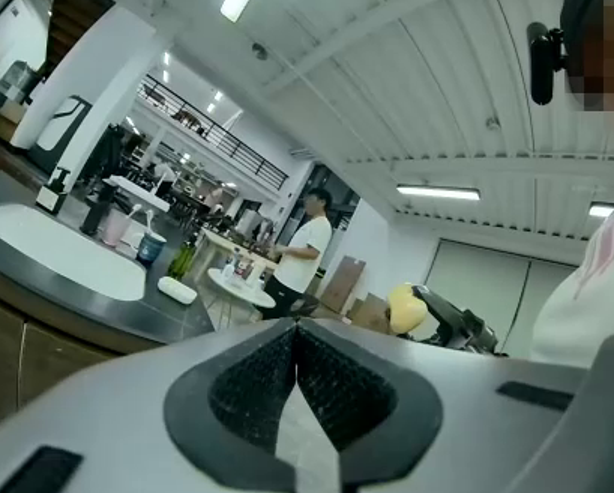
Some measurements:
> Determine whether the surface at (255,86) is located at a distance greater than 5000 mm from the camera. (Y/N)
N
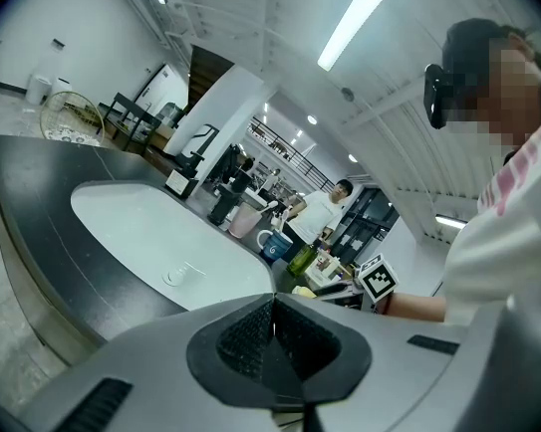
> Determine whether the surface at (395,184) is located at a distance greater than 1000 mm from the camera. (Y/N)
Y
